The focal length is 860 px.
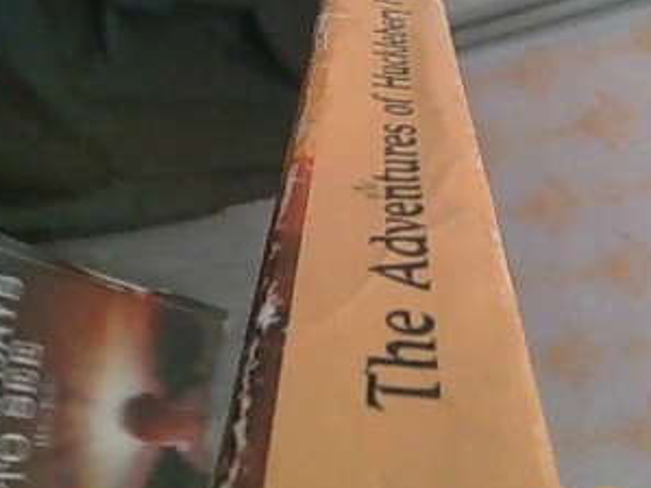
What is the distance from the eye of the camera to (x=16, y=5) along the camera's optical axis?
1.055 feet

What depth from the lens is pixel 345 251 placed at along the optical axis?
0.080m

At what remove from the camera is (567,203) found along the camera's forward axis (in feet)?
2.523

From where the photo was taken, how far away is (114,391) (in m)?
0.446

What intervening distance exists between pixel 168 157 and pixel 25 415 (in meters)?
0.133

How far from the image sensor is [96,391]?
435 mm

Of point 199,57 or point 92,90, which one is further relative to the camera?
point 199,57

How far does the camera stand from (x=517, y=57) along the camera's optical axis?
32.79 inches

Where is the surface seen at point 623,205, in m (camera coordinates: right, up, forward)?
(0.264, 0.034, 0.743)

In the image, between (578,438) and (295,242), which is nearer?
(295,242)

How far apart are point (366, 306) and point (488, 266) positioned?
0.013 meters

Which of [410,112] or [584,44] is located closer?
[410,112]

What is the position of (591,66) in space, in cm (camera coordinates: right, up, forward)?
(25.2, 16.8, 79.2)

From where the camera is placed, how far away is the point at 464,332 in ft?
0.236

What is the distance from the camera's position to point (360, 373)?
0.068 meters

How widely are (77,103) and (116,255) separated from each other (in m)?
0.143

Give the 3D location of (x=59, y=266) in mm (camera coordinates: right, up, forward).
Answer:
(-127, -10, 418)

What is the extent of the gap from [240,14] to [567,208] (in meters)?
0.425

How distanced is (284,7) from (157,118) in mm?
122

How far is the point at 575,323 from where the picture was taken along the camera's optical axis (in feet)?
2.418

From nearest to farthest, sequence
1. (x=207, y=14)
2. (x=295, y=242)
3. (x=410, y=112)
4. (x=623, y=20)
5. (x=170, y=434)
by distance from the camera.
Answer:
(x=295, y=242) → (x=410, y=112) → (x=207, y=14) → (x=170, y=434) → (x=623, y=20)

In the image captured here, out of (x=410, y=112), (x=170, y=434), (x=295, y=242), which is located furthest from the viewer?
(x=170, y=434)
